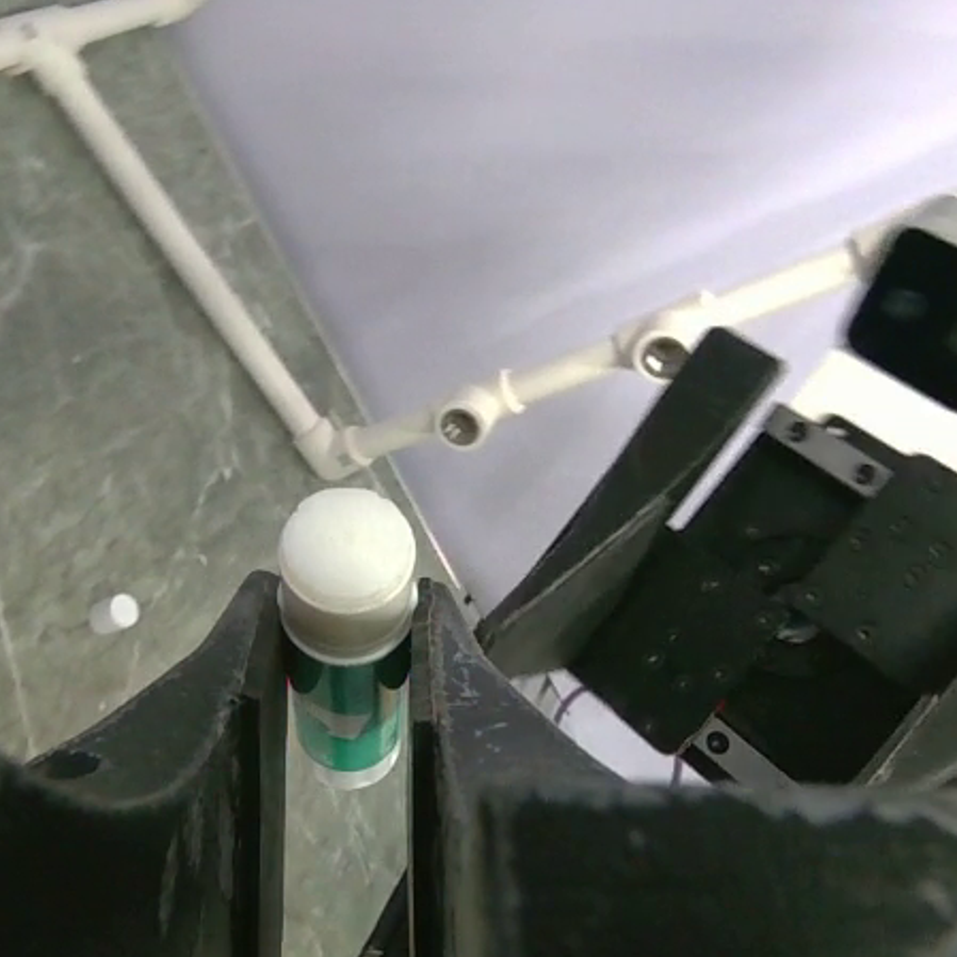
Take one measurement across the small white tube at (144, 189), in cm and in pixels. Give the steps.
True span ≈ 33.1 cm
Edges: (37, 40), (316, 430)
Apparent span = √((316 − 37)² + (430 − 40)²) = 480 px
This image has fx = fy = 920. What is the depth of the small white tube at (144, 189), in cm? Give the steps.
Depth = focal length × true span / apparent span = 920 × 33.1 / 480 = 63.4 cm
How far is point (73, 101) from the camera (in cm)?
63.3
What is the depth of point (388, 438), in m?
0.70
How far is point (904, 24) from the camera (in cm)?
61.9
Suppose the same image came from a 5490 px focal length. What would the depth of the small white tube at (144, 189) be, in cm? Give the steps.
Depth = focal length × true span / apparent span = 5490 × 33.1 / 480 = 378.6 cm
